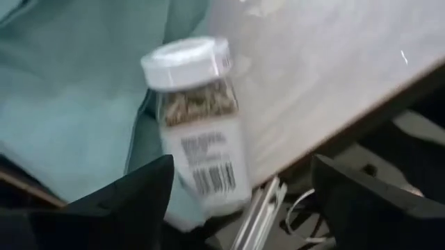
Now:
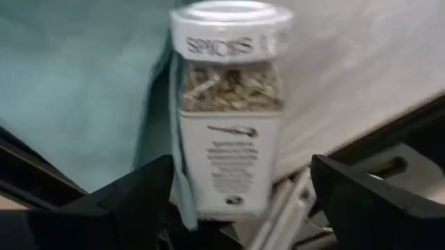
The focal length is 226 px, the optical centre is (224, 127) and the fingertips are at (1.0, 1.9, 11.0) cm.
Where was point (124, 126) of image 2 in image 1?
[115, 150]
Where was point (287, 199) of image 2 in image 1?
[260, 204]
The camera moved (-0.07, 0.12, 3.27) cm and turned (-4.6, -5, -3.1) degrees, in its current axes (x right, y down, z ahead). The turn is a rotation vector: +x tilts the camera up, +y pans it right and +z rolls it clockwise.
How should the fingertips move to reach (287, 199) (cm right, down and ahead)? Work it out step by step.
In image 1: (260, 204)
Lens distortion: small, but the parallax is too slight for a reliable depth
Depth by eye ≈ 16.8 cm
Right of the camera = (x − centre x) × depth / focal length = (287 − 224) × 16.8 / 226 = 4.7 cm
Down from the camera = (y − centre y) × depth / focal length = (199 − 127) × 16.8 / 226 = 5.4 cm
From the fingertips = (right, down, depth) − fingertips = (4.7, 5.4, 16.8) − (1.0, 1.9, 11.0) = (3.7, 3.5, 5.8) cm
Between the fingers? no
